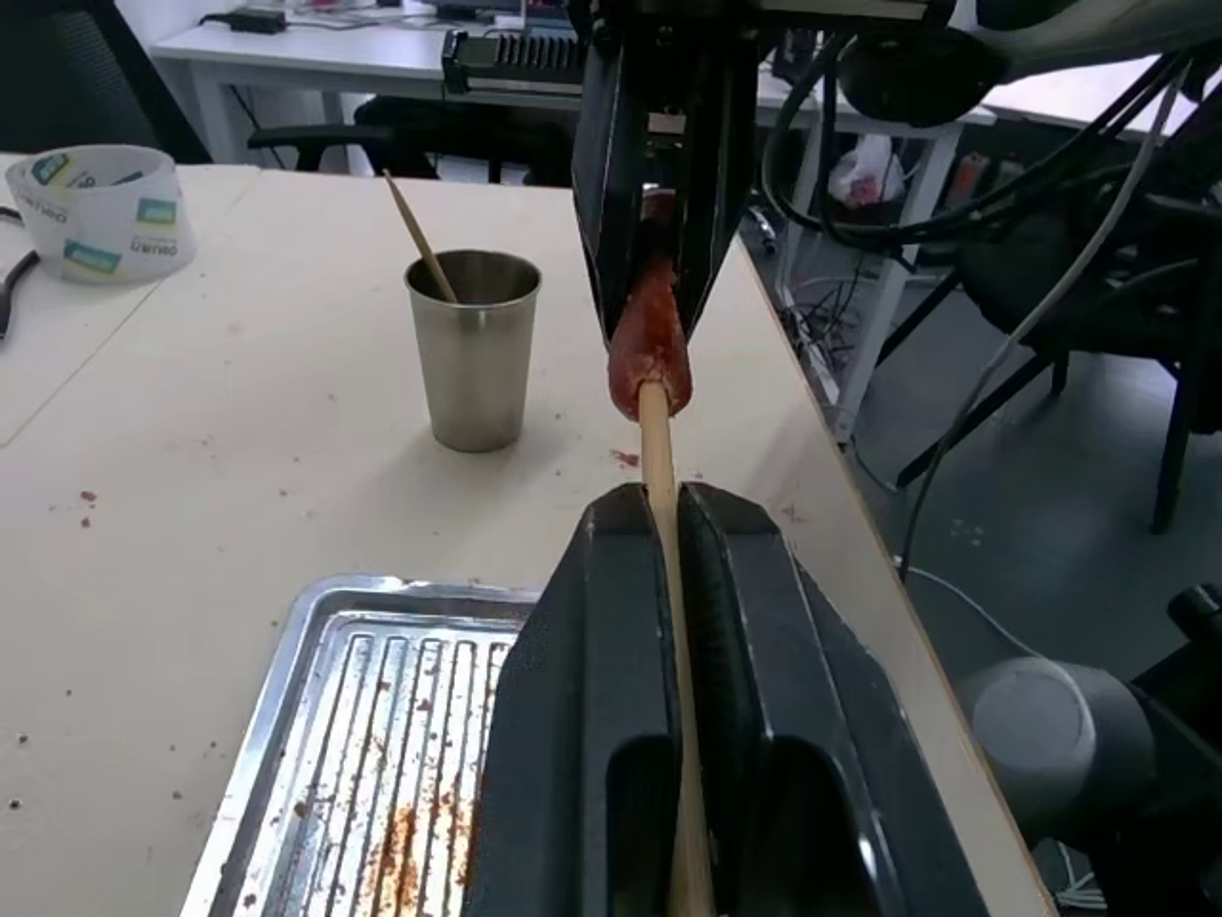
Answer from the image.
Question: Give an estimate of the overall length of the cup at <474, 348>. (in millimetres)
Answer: Lengthwise, the cup at <474, 348> comes in at around 101 mm.

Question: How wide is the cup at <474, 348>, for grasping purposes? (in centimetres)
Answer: Measured across, the cup at <474, 348> comes to 5.0 cm.

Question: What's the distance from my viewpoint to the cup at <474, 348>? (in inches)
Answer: Seen from the camera, the cup at <474, 348> lies at a depth of 13.6 in.

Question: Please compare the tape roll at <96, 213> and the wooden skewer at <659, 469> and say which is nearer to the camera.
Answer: Measured from the camera, the closer of the tape roll at <96, 213> and the wooden skewer at <659, 469> is the wooden skewer.

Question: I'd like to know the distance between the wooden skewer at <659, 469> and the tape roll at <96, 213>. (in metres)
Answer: Going straight from the wooden skewer at <659, 469> to the tape roll at <96, 213> covers 0.544 m.

